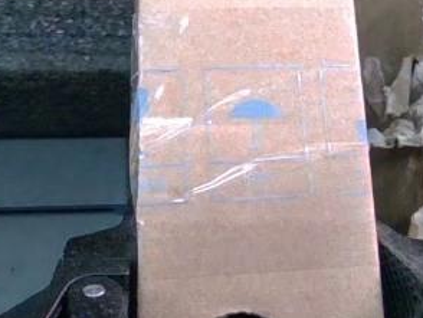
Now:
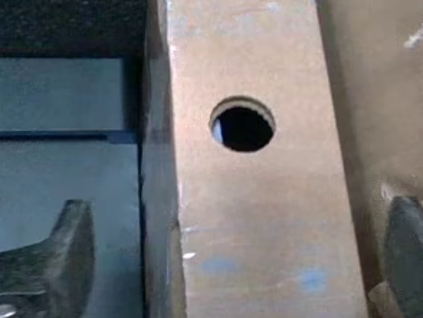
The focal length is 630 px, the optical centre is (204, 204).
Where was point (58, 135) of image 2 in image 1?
[68, 210]
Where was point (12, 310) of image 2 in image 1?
on the gripper
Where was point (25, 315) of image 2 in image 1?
on the gripper
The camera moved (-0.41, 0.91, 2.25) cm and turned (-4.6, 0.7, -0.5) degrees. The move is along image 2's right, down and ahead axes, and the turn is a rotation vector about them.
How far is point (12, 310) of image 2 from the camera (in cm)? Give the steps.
Match in image 1: it moves with the camera, so can't triangulate
Depth by eye ~ 10.8 cm
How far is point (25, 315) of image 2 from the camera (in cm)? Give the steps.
Match in image 1: it moves with the camera, so can't triangulate
Depth by eye ~ 10.6 cm
